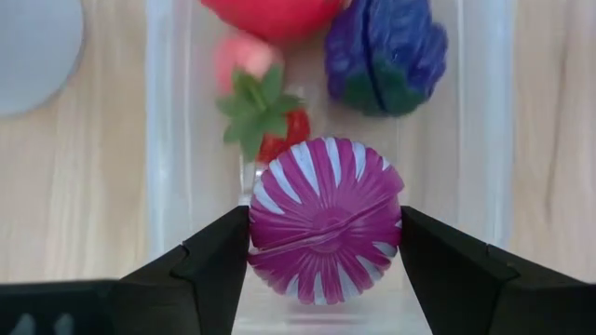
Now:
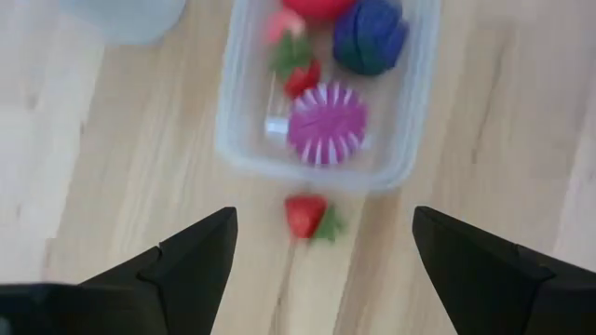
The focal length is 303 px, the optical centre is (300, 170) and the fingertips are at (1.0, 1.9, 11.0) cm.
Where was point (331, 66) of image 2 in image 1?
[323, 102]
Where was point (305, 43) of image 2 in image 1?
[278, 82]
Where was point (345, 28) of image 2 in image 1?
[348, 52]
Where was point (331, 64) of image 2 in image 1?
[323, 99]
